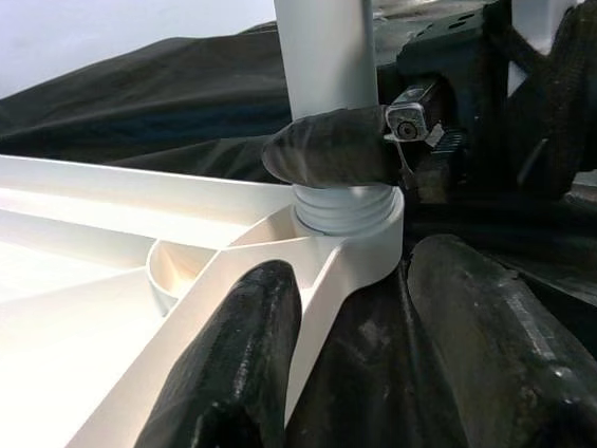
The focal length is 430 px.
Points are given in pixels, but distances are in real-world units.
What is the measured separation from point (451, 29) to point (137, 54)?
0.451 m

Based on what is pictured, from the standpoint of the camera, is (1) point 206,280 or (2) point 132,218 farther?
(2) point 132,218

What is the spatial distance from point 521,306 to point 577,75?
76mm

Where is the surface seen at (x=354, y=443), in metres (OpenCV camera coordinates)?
(0.020, 0.076, 0.149)

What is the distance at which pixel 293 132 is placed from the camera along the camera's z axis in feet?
0.574

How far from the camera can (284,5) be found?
16.0 cm

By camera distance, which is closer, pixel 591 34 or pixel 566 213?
pixel 591 34

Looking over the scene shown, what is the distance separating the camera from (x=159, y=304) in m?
0.202

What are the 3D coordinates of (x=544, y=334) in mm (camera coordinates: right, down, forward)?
(35, 16, 60)

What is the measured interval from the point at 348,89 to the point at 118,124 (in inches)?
10.81

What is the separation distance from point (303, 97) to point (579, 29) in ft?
0.317

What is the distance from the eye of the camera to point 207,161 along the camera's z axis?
0.324 meters

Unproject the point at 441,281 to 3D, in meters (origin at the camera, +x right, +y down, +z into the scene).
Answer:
(0.029, 0.012, 0.086)

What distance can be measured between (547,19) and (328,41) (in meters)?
0.075

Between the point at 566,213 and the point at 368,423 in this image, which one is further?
the point at 566,213

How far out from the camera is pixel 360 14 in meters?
0.156

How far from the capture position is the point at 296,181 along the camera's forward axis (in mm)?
187

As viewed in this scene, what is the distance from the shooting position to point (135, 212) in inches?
10.20

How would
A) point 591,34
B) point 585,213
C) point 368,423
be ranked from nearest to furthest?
1. point 591,34
2. point 368,423
3. point 585,213

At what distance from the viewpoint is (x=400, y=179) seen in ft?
0.512

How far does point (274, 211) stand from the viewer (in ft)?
0.719

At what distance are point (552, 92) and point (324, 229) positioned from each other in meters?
0.108

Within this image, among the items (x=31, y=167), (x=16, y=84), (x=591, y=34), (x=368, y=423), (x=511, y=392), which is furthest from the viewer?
(x=16, y=84)
